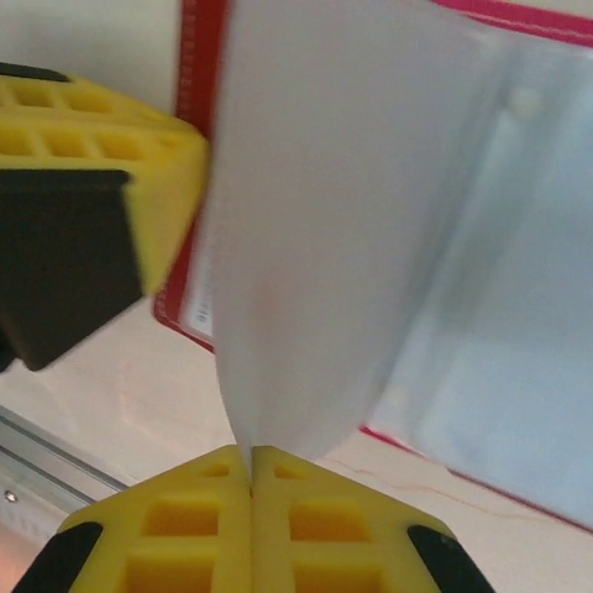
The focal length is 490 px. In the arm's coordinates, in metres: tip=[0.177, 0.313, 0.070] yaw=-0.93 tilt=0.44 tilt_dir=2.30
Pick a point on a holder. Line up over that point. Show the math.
Holder: pixel (203, 37)
Going straight down, the gripper lands at: (336, 331)
Gap right in the image ~ -0.042 m
Gap up in the image ~ 0.072 m
Image right, in the arm's axes = (cos(yaw), sin(yaw)) = (cos(-0.93), sin(-0.93)) = (0.598, -0.802)
Image up, in the arm's axes = (-sin(yaw), cos(yaw)) = (0.802, 0.598)
Move = gap right * image right + gap up * image up = -0.042 * (0.598, -0.802) + 0.072 * (0.802, 0.598) = (0.033, 0.077) m
Goal = tip + move = (0.177, 0.313) + (0.033, 0.077) = (0.210, 0.390) m
Distance to move = sqrt(0.033**2 + 0.077**2) = 0.084 m
Already lined up (within 0.02 m)? 0.084 >= 0.02, so no
